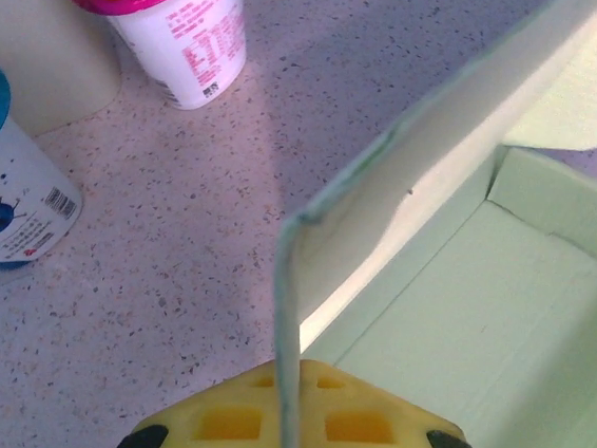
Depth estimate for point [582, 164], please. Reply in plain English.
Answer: From where the picture was taken, point [582, 164] is about 23.6 centimetres away.
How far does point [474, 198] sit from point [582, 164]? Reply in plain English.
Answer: Measured in 3D, the distance from point [582, 164] to point [474, 198] is 7.0 centimetres.
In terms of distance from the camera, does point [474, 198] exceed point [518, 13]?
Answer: no
